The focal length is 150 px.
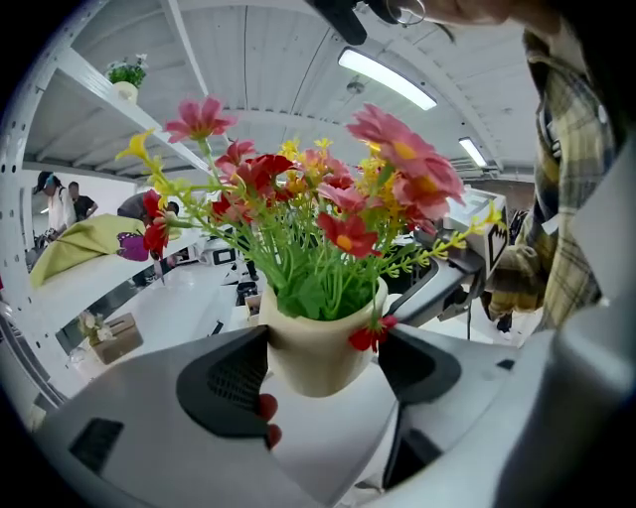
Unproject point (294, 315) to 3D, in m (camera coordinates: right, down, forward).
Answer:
(-0.013, 0.030, 0.071)

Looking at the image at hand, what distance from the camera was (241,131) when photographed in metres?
2.342

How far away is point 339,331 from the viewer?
6.6 centimetres

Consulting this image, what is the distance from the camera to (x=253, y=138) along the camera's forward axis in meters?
2.701

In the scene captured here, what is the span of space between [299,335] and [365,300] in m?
0.039

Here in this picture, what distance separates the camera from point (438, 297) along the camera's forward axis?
10.0 centimetres

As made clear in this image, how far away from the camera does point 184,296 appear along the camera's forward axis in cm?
77.4

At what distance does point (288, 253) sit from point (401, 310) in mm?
90

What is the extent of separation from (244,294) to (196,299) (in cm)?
83.0

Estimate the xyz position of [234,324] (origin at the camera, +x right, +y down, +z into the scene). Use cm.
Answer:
(-30.0, 24.0, 45.3)

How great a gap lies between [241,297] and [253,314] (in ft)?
4.303

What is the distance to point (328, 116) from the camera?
208.0 cm

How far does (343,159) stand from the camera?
395.8 centimetres

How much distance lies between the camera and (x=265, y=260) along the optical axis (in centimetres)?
8.0

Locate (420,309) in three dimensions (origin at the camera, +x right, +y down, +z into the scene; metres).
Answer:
(0.075, 0.040, 0.098)

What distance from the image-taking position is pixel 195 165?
617mm
